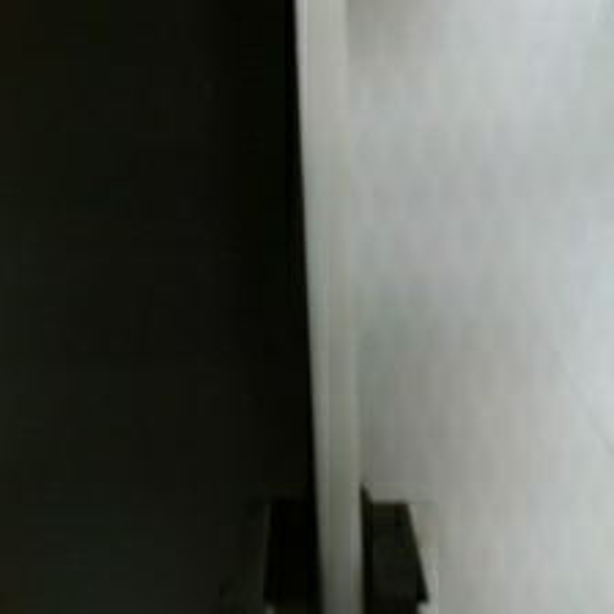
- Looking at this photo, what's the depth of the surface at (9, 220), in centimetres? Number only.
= 14
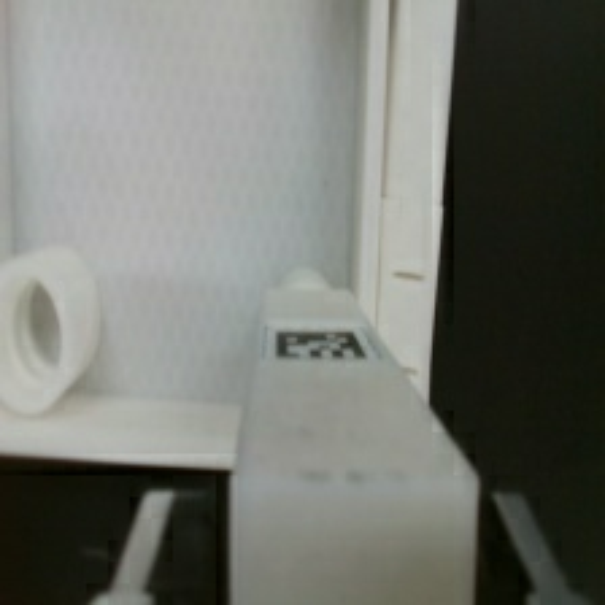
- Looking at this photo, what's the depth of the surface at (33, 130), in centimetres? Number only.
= 17
